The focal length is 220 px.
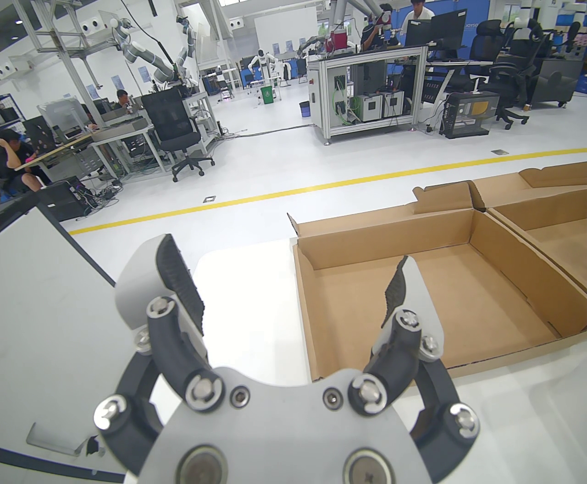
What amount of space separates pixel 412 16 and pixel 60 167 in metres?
5.06

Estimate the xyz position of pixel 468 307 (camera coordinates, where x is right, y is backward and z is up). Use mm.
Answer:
(256, -295, -87)

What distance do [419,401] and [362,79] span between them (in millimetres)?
3519

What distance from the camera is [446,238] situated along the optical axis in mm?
381

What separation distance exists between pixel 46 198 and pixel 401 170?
13.153 ft

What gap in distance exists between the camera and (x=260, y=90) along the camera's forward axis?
5.50 meters

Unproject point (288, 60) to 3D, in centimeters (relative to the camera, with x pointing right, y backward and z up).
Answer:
(6.3, -540.0, 471.2)

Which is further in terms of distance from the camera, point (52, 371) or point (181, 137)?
point (181, 137)

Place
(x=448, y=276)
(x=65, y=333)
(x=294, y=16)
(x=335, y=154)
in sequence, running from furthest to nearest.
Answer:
(x=294, y=16)
(x=335, y=154)
(x=65, y=333)
(x=448, y=276)

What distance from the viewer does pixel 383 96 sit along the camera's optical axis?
2599mm

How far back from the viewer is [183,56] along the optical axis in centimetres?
336.2

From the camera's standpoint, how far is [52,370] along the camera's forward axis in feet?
1.14

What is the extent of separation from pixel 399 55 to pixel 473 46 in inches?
68.18

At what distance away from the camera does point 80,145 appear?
2908 millimetres

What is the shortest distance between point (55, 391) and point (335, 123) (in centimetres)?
326.7

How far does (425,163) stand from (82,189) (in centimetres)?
400.4

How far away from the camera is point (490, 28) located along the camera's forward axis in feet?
8.23

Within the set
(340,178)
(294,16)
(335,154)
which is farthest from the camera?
(294,16)

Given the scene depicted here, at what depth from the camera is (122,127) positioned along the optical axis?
2815mm

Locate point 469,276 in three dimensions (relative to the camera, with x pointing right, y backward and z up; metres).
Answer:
(0.289, -0.333, -0.049)

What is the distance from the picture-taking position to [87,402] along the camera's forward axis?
39.2 cm

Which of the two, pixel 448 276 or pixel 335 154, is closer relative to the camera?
pixel 448 276

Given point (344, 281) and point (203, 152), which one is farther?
point (203, 152)
